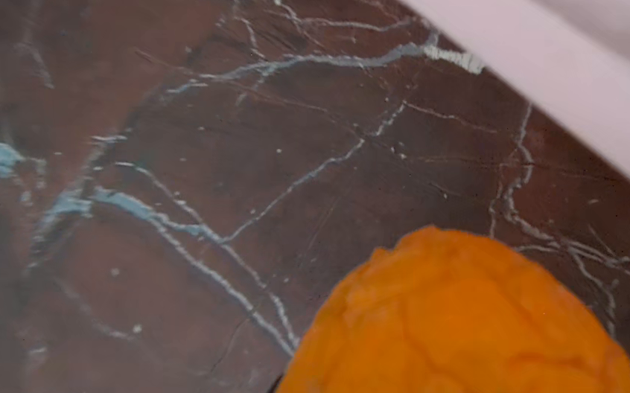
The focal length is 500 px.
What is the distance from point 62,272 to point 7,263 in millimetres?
20

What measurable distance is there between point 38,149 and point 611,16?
7.60 inches

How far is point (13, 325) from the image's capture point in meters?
0.19

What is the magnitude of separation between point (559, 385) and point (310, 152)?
4.38 inches

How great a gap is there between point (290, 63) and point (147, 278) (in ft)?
0.25

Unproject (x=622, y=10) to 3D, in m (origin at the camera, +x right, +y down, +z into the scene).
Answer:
(0.091, -0.051, 0.128)

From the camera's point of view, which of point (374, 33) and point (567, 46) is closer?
point (567, 46)

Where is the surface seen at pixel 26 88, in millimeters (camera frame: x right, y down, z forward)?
(-97, -38, 202)

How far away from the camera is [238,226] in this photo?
169 millimetres

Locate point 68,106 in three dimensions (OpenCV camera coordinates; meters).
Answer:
(-0.081, -0.031, 0.195)

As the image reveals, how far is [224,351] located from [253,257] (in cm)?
2.6

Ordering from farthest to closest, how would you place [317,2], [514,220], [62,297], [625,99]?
[62,297] > [317,2] > [514,220] > [625,99]

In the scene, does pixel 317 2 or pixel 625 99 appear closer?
pixel 625 99

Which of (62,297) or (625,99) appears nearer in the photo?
(625,99)

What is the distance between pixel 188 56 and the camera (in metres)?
0.18

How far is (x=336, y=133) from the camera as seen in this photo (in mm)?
160

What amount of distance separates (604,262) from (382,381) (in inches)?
3.70

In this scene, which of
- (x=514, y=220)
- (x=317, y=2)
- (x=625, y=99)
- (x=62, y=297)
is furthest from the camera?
(x=62, y=297)

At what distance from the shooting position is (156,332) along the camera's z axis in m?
0.17

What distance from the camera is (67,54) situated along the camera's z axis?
198 millimetres

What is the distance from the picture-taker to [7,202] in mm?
199

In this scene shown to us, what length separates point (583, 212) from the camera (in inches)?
5.19

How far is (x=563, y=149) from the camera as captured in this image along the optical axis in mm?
135
